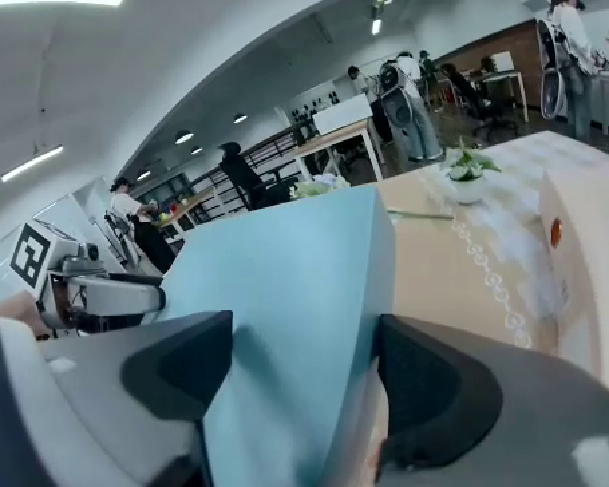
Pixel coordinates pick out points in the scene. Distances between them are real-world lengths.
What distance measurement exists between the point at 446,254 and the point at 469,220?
78 mm

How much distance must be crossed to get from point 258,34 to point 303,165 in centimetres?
163.2

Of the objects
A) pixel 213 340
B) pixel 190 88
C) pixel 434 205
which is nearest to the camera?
pixel 213 340

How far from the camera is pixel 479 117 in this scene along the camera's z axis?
5.637 ft

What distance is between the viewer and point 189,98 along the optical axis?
2277 mm

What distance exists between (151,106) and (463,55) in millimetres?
6160

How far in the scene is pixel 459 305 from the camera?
0.175 m

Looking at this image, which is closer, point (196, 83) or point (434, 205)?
point (434, 205)

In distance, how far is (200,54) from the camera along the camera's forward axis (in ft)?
5.636

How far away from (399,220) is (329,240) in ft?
0.885

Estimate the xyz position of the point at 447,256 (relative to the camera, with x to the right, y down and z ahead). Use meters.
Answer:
(0.179, 0.020, 0.225)

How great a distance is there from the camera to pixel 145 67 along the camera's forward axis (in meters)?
1.862

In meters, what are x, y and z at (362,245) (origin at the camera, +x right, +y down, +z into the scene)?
(0.027, 0.001, 0.095)

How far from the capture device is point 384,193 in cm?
41.3

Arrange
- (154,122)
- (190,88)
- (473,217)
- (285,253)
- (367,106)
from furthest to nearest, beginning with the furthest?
(154,122), (190,88), (367,106), (473,217), (285,253)

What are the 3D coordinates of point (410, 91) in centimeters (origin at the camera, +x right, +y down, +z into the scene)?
(116.1, -161.2, 166.8)

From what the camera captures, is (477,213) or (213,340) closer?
(213,340)

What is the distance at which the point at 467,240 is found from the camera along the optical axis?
22.4 centimetres

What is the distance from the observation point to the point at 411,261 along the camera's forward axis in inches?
9.83

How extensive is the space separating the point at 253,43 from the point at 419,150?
2368 millimetres

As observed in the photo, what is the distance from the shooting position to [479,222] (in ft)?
0.756

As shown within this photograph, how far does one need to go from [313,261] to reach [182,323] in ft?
0.211

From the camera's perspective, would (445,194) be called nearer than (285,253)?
No
